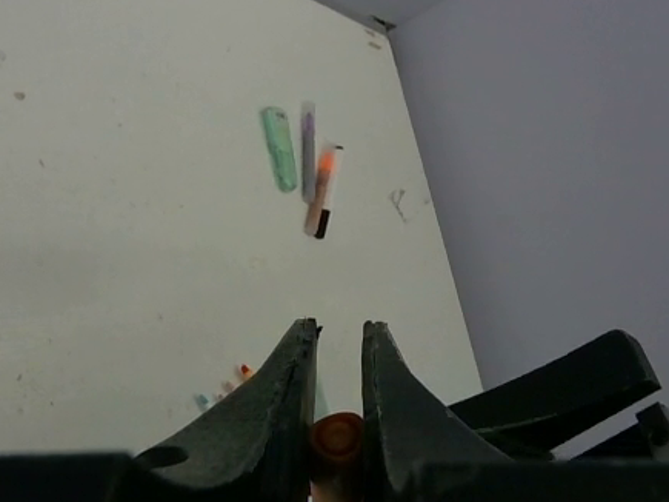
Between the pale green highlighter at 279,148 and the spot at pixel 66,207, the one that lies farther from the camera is the pale green highlighter at 279,148.
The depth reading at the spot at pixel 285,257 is 22 inches.
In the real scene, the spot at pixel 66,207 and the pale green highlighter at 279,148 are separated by 9 inches, point to point.
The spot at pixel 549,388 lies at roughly 7 inches from the camera.
